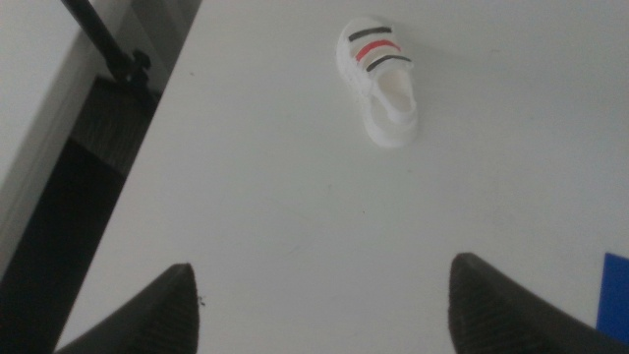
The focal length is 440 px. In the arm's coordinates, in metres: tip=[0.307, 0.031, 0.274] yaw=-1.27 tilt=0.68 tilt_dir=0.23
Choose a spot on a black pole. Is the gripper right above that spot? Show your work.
Black pole: at (103, 39)
Spot straight below the gripper: (312, 304)
Error right in the picture ≈ -0.181 m
Error up in the picture ≈ 0.241 m
Picture right, in the arm's axes = (cos(yaw), sin(yaw)) = (cos(-1.27), sin(-1.27)) = (0.296, -0.955)
Picture up, in the arm's axes = (-sin(yaw), cos(yaw)) = (0.955, 0.296)
Move = error right × picture right + error up × picture up = -0.181 × (0.296, -0.955) + 0.241 × (0.955, 0.296) = (0.177, 0.244) m
New position = tip + move = (0.307, 0.031) + (0.177, 0.244) = (0.484, 0.275) m
Length of the move = √(0.177² + 0.244²) = 0.301 m
Lined up (within 0.02 m)? 0.301 ≥ 0.02, so no
